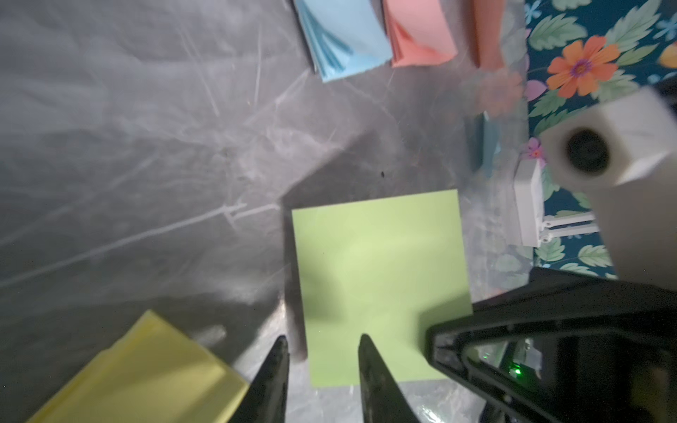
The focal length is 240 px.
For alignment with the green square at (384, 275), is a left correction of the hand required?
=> No.
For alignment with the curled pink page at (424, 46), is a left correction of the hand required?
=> No.
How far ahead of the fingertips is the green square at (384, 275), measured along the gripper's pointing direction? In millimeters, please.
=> 14 mm.
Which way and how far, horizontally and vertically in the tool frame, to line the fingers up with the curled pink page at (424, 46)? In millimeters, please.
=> Right by 67 mm and up by 111 mm.
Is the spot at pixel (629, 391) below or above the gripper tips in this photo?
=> Below.
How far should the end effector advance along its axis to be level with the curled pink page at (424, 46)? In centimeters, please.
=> 13.3 cm.
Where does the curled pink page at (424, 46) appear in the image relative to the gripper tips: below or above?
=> Above.
